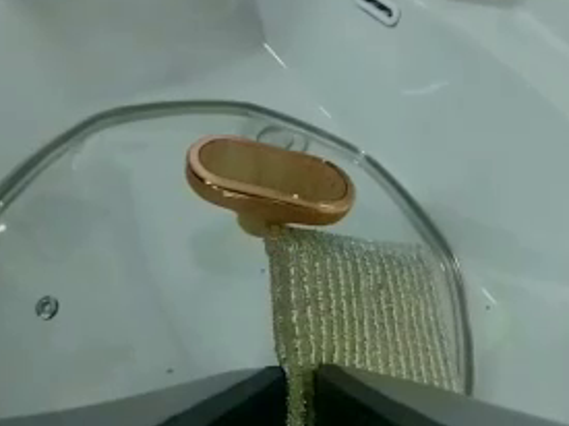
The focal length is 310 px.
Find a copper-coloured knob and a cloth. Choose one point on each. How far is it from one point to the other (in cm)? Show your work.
Copper-coloured knob: at (270, 180), depth: about 13.6 cm
Cloth: at (369, 311), depth: about 12.7 cm
Offset in the image plane: about 7.0 cm
Depth offset = 13.6 - 12.7 = 0.9 cm
Straight-line distance = sqrt(offset in the image plane^2 + depth offset^2) = sqrt(7.0^2 + 0.9^2) = 7.1 cm
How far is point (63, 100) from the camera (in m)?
0.30
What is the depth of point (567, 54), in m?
0.17
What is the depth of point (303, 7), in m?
0.29
